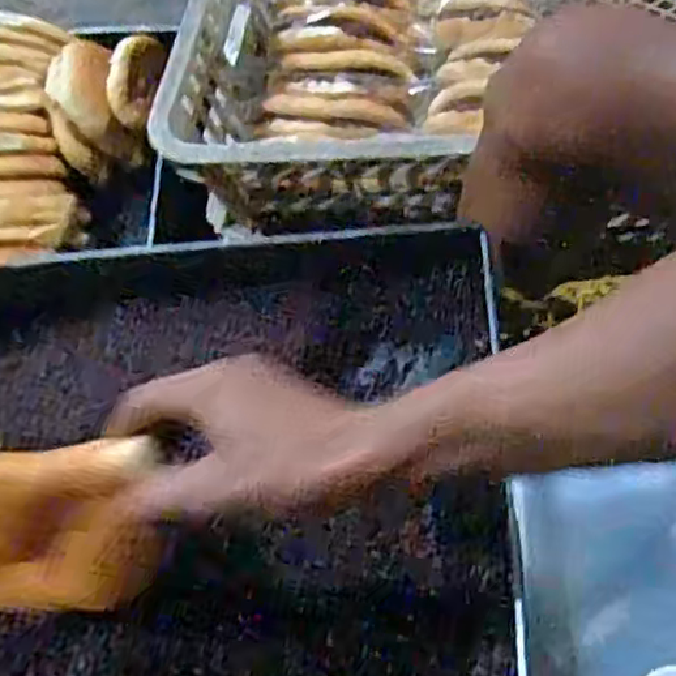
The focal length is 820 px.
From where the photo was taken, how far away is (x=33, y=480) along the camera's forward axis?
1.399ft

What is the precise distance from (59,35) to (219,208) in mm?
398

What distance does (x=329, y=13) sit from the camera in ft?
2.51

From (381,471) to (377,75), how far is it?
0.46m

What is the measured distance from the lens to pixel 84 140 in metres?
0.95

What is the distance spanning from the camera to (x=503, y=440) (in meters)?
0.37

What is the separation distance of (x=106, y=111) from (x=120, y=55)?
0.07 metres

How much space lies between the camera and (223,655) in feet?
1.52

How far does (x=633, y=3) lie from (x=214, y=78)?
1.401 ft

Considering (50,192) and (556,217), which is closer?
(556,217)

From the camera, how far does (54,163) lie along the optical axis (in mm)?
936

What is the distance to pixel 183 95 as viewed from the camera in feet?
2.34

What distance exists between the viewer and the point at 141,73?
38.39 inches

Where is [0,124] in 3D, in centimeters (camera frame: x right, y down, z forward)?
(-36.0, -23.3, 94.0)

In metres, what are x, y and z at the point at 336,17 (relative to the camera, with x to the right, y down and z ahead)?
(-0.005, -0.304, 0.761)

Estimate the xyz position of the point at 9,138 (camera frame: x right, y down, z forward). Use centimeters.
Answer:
(-34.6, -21.5, 92.9)

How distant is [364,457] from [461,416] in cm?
4.5

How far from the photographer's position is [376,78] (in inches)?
28.58

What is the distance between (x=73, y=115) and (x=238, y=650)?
68.1cm
